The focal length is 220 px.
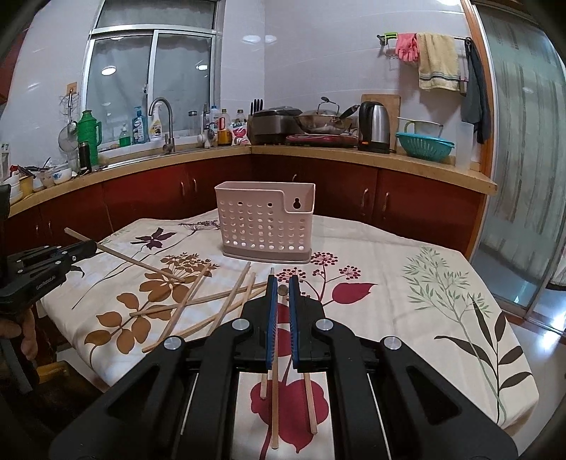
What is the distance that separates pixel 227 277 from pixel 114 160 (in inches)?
50.27

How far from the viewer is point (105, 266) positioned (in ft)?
1.260

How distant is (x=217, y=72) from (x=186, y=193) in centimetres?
117.5

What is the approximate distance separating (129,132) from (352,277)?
1534mm

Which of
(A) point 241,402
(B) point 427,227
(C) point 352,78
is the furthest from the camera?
(C) point 352,78

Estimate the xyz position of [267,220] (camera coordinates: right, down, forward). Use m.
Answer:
(-0.030, -0.014, 0.399)

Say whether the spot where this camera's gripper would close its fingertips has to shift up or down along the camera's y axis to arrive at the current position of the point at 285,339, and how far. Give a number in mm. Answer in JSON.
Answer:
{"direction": "down", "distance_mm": 108}

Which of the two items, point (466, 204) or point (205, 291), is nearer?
point (205, 291)

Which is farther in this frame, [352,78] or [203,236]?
[352,78]

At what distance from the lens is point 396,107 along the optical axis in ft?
3.200

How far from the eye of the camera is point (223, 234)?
1.436 feet

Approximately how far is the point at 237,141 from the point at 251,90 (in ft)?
2.248

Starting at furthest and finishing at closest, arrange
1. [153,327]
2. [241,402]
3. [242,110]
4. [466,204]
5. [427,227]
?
[242,110] → [427,227] → [466,204] → [153,327] → [241,402]

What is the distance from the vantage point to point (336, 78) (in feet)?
3.911

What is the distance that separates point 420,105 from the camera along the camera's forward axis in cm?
88.9

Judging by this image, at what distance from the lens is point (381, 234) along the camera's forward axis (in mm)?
584

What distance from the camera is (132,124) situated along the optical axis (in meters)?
1.068

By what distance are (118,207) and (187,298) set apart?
71.7 centimetres

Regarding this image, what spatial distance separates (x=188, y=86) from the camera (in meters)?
1.367

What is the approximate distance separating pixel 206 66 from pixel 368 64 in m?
1.298

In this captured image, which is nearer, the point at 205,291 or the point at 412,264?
the point at 205,291

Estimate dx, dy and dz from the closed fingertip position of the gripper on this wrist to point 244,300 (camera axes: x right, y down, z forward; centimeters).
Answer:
(-6.1, 7.5, 19.2)

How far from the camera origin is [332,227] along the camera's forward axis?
623mm

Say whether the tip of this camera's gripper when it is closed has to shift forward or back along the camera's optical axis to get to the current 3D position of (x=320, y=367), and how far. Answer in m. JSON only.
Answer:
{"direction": "back", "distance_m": 0.063}

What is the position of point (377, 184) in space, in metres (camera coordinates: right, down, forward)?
(0.328, -0.152, 0.703)

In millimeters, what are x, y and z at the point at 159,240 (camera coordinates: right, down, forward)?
(-333, 33, 518)

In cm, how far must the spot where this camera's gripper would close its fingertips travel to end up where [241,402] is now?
16.1
